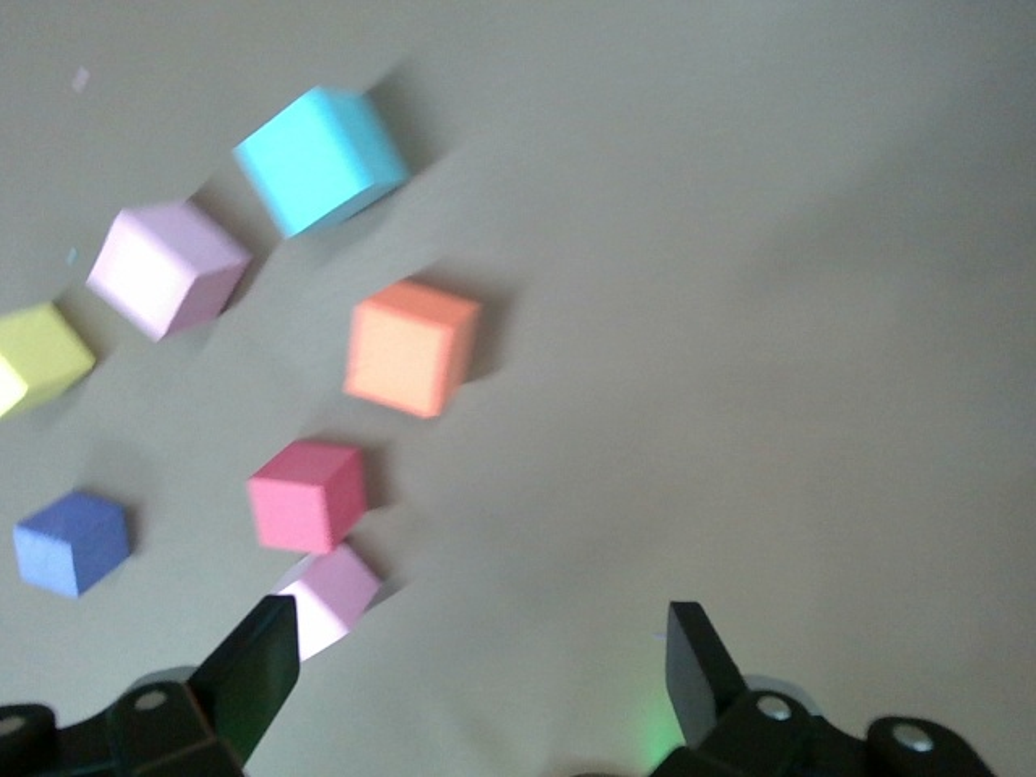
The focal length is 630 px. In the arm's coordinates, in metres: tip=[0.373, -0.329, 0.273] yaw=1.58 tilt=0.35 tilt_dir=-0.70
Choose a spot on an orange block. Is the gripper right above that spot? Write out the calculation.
Orange block: at (411, 340)
Going straight down, the gripper lands at: (602, 346)
Offset right in the image ≈ -0.110 m
Offset up in the image ≈ 0.016 m
Image right, in the arm's axes = (cos(yaw), sin(yaw)) = (cos(1.58), sin(1.58)) = (-0.009, 1.000)
Image up, in the arm's axes = (-sin(yaw), cos(yaw)) = (-1.000, -0.009)
Move = offset right × image right + offset up × image up = -0.110 × (-0.009, 1.000) + 0.016 × (-1.000, -0.009) = (-0.015, -0.110) m
New position = tip + move = (0.373, -0.329) + (-0.015, -0.110) = (0.358, -0.439) m
Distance to move = √((-0.015)² + (-0.110)²) = 0.111 m
Lined up (within 0.02 m)? 0.111 ≥ 0.02, so no
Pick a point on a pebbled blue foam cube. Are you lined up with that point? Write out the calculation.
Pebbled blue foam cube: at (321, 161)
Going straight down, the gripper lands at: (602, 346)
Offset right in the image ≈ -0.154 m
Offset up in the image ≈ 0.120 m
Image right, in the arm's axes = (cos(yaw), sin(yaw)) = (cos(1.58), sin(1.58)) = (-0.009, 1.000)
Image up, in the arm's axes = (-sin(yaw), cos(yaw)) = (-1.000, -0.009)
Move = offset right × image right + offset up × image up = -0.154 × (-0.009, 1.000) + 0.120 × (-1.000, -0.009) = (-0.119, -0.155) m
New position = tip + move = (0.373, -0.329) + (-0.119, -0.155) = (0.254, -0.484) m
Distance to move = √((-0.119)² + (-0.155)²) = 0.195 m
Lined up (within 0.02 m)? 0.195 ≥ 0.02, so no
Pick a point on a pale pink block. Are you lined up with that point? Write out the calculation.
Pale pink block: at (332, 586)
Going straight down, the gripper lands at: (602, 346)
Offset right in the image ≈ -0.210 m
Offset up in the image ≈ -0.201 m
Image right, in the arm's axes = (cos(yaw), sin(yaw)) = (cos(1.58), sin(1.58)) = (-0.009, 1.000)
Image up, in the arm's axes = (-sin(yaw), cos(yaw)) = (-1.000, -0.009)
Move = offset right × image right + offset up × image up = -0.210 × (-0.009, 1.000) + (-0.201) × (-1.000, -0.009) = (0.203, -0.208) m
New position = tip + move = (0.373, -0.329) + (0.203, -0.208) = (0.576, -0.537) m
Distance to move = √(0.203² + (-0.208)²) = 0.291 m
Lined up (within 0.02 m)? 0.291 ≥ 0.02, so no
